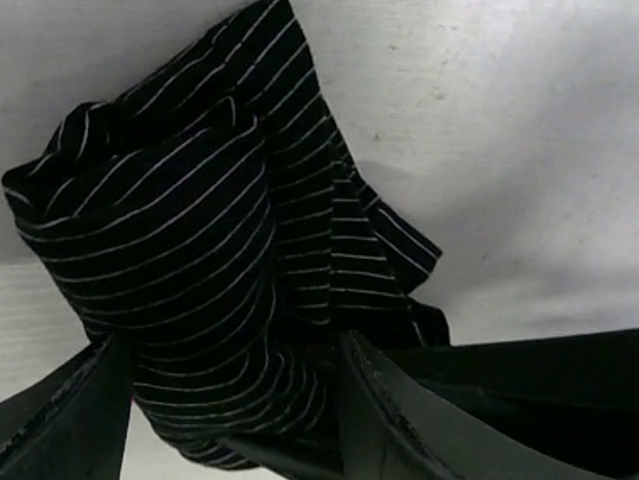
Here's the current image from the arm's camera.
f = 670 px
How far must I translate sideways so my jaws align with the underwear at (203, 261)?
left by 0.7 cm
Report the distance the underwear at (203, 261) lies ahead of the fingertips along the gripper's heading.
1.3 cm
